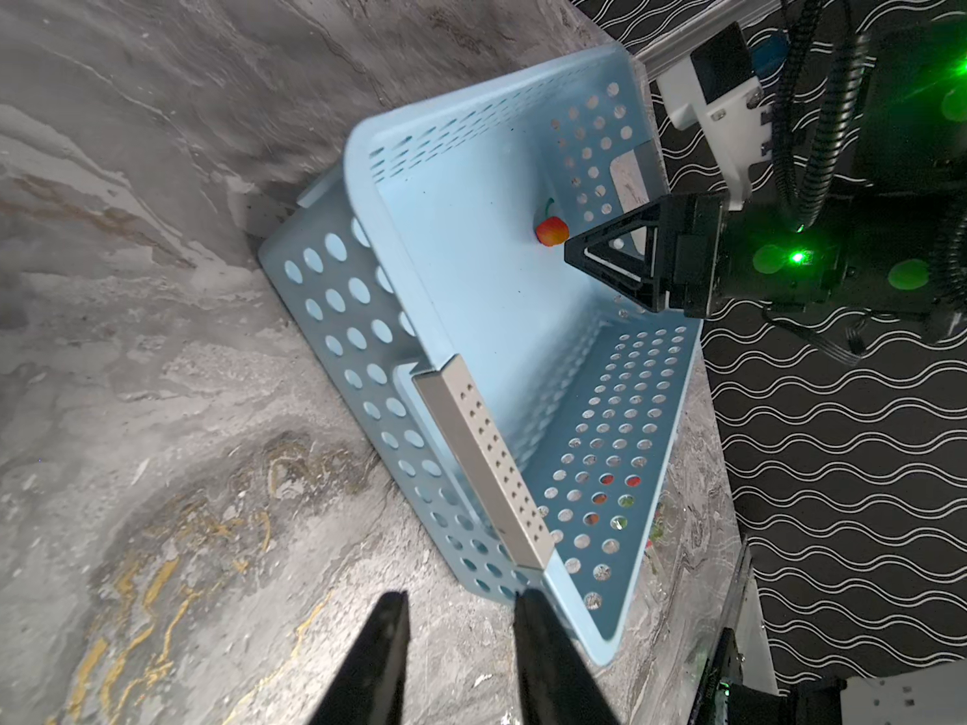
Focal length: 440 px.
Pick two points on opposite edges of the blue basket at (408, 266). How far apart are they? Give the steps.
Actual size ≈ 20.7 cm
Edge pixels: (427, 101), (603, 664)
Size in the image = sqrt((603 - 427)^2 + (664 - 101)^2) = 590 px
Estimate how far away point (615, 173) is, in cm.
34.7
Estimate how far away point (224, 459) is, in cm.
15.8
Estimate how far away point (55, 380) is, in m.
0.127
